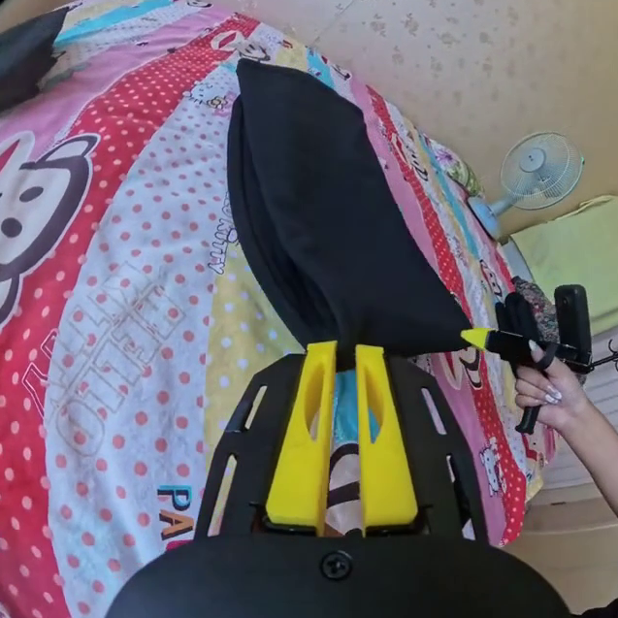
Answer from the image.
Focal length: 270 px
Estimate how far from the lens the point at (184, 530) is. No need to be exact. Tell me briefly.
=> Its depth is about 130mm.
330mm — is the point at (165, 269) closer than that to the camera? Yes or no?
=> Yes.
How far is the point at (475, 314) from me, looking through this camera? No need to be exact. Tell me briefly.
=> Roughly 607mm from the viewpoint.
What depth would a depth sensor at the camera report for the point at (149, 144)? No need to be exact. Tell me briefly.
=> The camera is 254mm from the point at (149, 144).
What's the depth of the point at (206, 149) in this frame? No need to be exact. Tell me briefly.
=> The point at (206, 149) sits about 304mm away.
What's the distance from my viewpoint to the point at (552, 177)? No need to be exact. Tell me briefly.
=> The point at (552, 177) sits about 909mm away.
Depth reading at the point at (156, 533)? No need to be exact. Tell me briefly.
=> About 120mm from the camera.
